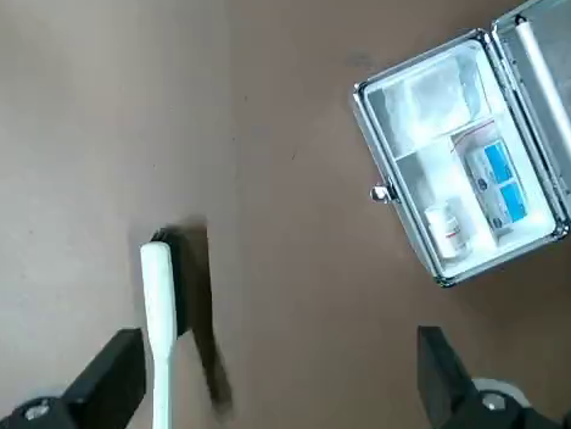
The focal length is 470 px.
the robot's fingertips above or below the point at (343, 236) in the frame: Below.
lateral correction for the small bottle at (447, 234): Right.
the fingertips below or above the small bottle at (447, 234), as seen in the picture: Below.
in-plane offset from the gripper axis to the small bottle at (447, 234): Right 16.1 centimetres, then down 6.5 centimetres.
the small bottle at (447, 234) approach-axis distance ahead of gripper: 37.0 centimetres.
